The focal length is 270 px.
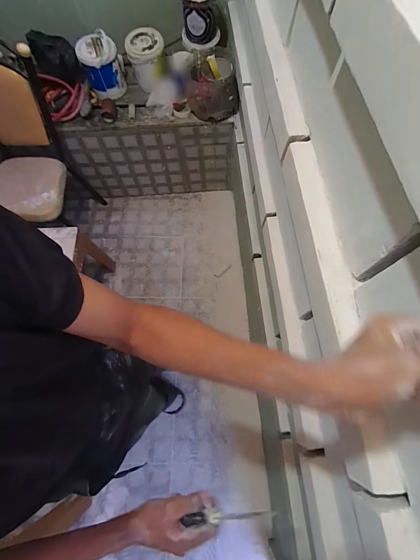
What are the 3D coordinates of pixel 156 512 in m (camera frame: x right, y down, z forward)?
(-0.077, 0.339, 0.419)

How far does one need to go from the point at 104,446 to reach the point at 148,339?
241 mm

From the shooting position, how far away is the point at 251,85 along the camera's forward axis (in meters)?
0.990

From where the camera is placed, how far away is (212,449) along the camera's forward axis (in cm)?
132.0

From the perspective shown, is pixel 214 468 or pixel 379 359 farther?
pixel 214 468

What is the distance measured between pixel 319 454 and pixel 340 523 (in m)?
0.108

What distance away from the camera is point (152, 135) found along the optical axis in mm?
1323

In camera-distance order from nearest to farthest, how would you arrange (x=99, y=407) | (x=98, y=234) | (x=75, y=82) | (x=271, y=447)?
(x=99, y=407)
(x=271, y=447)
(x=75, y=82)
(x=98, y=234)

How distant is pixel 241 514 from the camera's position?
1224mm

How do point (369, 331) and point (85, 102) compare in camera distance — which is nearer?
point (369, 331)

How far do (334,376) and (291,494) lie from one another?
81.5 cm

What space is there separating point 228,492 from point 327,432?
3.039ft

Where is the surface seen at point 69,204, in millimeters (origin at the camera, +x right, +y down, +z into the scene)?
(-886, -491, 1717)

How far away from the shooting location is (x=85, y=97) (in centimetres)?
126.7

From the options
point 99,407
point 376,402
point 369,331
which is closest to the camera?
point 376,402

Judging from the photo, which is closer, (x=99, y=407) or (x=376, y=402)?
(x=376, y=402)

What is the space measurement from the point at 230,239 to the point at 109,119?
897 millimetres

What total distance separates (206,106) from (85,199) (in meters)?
0.971

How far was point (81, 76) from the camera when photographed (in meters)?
1.207

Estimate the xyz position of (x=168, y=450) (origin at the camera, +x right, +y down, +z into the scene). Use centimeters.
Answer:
(-19.3, 80.5, 133.8)

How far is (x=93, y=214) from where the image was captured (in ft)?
5.632

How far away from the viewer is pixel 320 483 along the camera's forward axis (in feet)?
1.856

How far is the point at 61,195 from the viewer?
1258 mm
